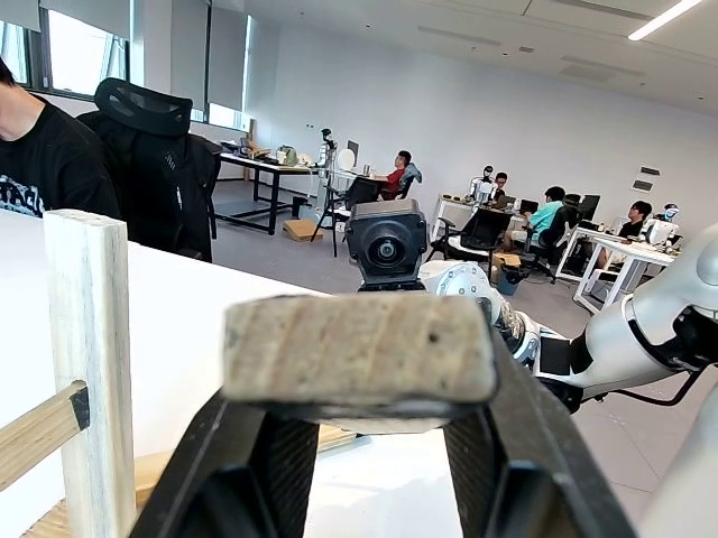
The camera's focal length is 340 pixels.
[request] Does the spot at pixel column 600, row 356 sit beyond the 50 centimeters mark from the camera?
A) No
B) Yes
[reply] A)
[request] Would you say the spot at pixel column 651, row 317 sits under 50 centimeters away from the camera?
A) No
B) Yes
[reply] B)
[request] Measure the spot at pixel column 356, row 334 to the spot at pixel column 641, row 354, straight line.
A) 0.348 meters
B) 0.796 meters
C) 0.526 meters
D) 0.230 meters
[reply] A)
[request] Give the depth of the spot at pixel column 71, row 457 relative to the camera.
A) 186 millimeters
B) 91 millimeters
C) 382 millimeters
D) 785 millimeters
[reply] A)
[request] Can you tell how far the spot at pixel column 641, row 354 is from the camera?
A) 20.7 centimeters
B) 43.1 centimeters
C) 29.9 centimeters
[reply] C)
